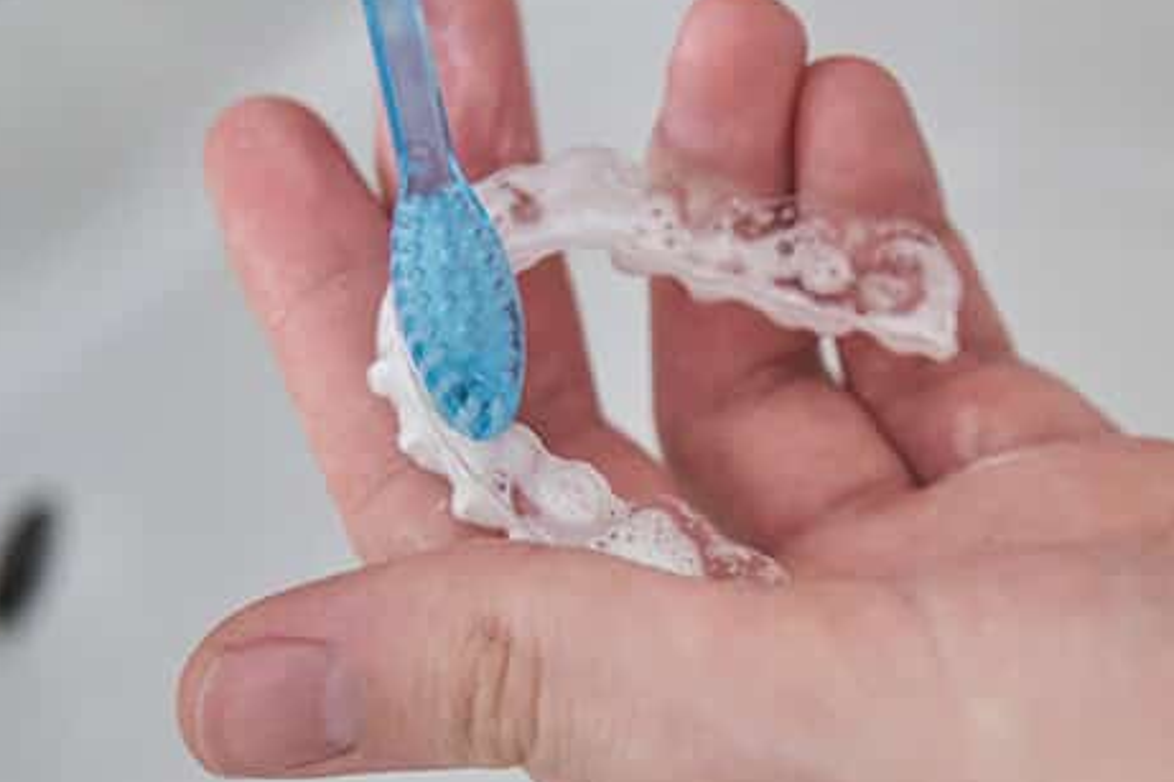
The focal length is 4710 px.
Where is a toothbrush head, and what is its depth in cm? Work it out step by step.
Pixel: (457, 306)
Endpoints: (431, 192), (490, 439)
Span in pixels = sqrt((490 - 431)**2 + (439 - 192)**2) = 254 px
True span ~ 2.7 cm
Depth = focal length * true span / span in pixels = 4710 * 2.7 / 254 = 50.1 cm
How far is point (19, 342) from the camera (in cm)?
62.6
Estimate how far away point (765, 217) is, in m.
0.557
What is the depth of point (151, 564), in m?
0.642
